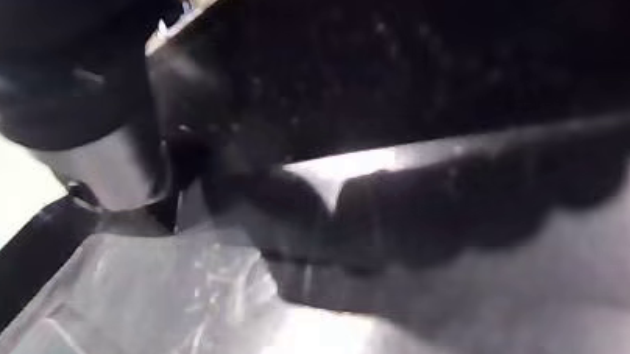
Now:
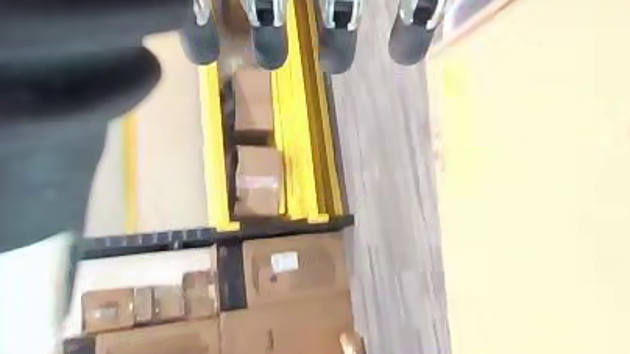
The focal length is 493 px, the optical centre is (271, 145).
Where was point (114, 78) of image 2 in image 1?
on the gripper
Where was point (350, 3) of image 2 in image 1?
moved
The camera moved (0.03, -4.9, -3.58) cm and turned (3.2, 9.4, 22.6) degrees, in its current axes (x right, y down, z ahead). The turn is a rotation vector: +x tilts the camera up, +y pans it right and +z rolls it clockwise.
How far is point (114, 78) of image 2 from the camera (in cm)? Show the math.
Match in image 1: it moves with the camera, so can't triangulate
Estimated depth: about 7.9 cm
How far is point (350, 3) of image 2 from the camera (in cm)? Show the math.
Match in image 1: it moved, so can't triangulate
Estimated depth: about 17.6 cm
